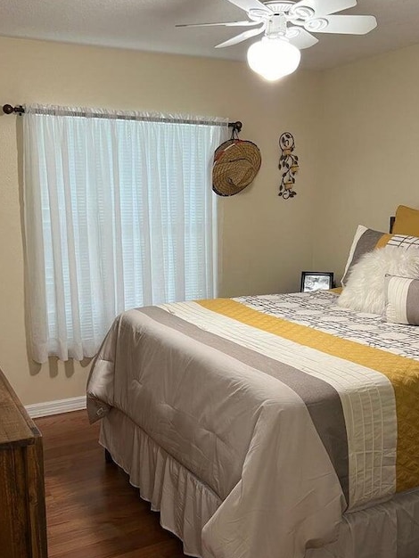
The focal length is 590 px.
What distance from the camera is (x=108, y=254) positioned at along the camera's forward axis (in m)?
4.00

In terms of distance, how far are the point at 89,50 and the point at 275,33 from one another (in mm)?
1797

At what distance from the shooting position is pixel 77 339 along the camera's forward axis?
12.9 feet

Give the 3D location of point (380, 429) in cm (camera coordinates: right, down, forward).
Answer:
(58, 51, 199)

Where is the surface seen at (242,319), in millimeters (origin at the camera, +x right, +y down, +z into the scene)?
(163, 204, 2969)

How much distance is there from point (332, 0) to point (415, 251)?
143 centimetres

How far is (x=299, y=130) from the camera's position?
15.6 ft

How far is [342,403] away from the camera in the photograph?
1.94 meters

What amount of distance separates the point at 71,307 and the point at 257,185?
1714mm

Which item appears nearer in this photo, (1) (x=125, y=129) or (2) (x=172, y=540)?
(2) (x=172, y=540)

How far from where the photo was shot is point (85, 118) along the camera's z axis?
3.83m

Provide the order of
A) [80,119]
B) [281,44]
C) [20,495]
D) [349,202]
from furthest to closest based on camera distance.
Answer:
1. [349,202]
2. [80,119]
3. [281,44]
4. [20,495]

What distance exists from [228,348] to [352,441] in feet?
2.16

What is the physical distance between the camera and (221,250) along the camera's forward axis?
14.6ft

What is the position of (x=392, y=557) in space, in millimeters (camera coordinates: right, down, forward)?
(659, 1002, 2102)

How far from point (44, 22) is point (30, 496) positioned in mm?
2794

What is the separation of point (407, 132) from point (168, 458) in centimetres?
278

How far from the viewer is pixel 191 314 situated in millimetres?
3048

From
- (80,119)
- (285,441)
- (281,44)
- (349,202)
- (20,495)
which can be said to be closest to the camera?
(20,495)

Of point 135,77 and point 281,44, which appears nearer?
point 281,44

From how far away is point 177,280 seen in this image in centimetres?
428

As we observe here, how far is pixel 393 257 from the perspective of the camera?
316cm
